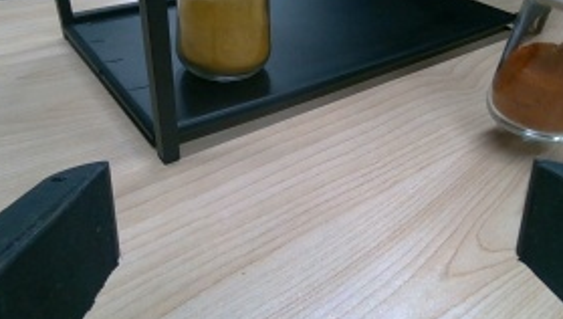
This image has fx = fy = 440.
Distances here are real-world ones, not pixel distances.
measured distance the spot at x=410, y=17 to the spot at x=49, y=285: 0.515 metres.
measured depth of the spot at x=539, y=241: 0.095 metres.
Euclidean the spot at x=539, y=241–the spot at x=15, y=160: 0.306 metres.
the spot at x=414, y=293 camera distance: 0.230 metres.
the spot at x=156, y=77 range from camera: 0.263 metres.
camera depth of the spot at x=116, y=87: 0.347 metres.
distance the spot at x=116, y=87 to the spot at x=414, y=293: 0.266 metres.
